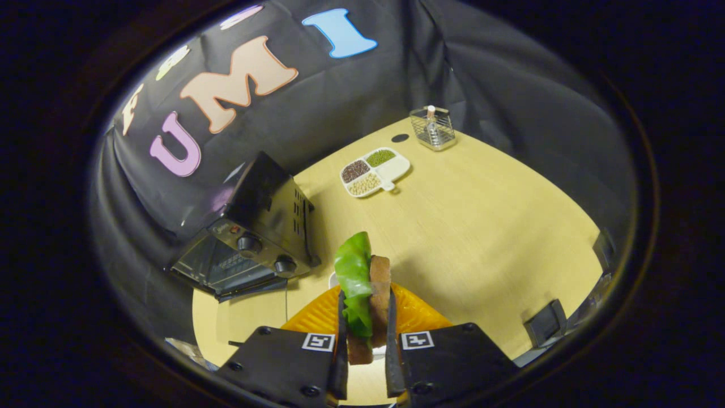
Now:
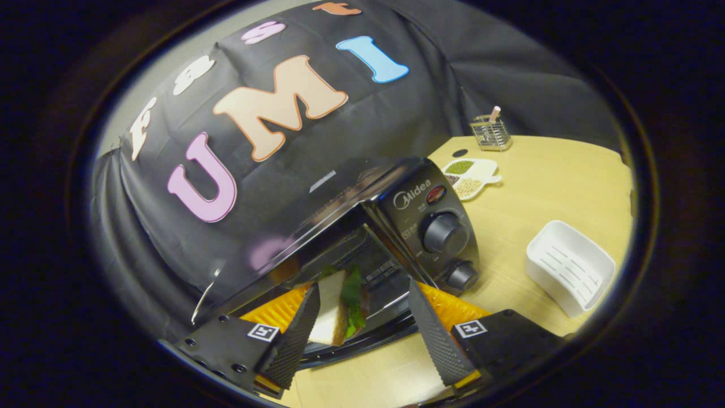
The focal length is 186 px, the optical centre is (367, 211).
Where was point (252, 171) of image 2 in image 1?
[212, 139]
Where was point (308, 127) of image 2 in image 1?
[256, 102]
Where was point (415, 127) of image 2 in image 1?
[366, 103]
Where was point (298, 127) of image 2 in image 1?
[247, 103]
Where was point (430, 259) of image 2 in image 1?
[245, 254]
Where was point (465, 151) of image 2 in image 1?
[406, 137]
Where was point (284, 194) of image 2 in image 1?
[235, 159]
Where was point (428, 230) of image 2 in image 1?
[238, 242]
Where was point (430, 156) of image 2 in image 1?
[371, 135]
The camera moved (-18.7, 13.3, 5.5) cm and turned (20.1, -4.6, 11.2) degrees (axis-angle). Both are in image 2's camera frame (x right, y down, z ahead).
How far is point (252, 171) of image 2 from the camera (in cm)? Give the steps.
In image 1: (212, 139)
Lens distortion: too large to triangulate
Estimated depth ≈ 47.9 cm
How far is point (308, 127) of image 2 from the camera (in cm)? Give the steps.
In image 1: (256, 102)
Lens distortion: too large to triangulate
Estimated depth ≈ 48.0 cm
